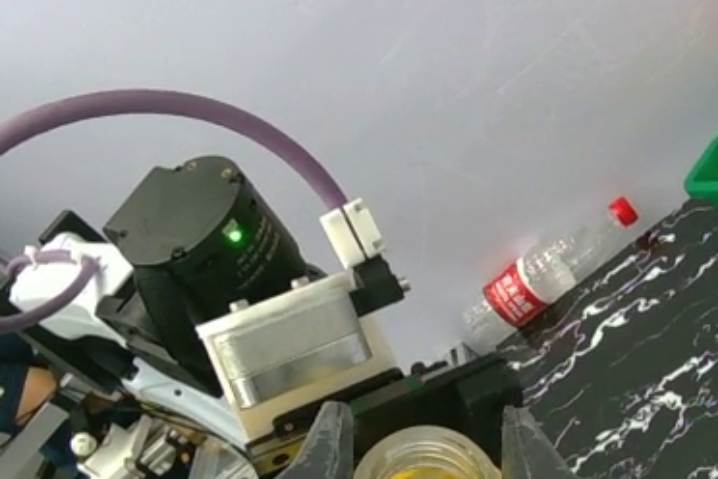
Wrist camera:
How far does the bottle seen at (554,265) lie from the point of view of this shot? around 85.0 cm
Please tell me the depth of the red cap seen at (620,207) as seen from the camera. around 82.6 cm
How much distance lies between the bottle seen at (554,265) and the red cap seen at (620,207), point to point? around 9.5 cm
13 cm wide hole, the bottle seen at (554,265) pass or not yes
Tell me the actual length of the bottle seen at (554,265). around 23.4 cm
